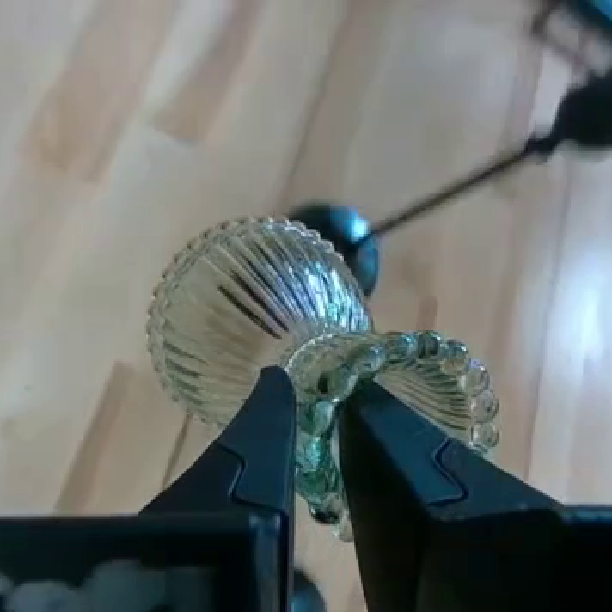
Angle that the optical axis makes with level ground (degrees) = 62
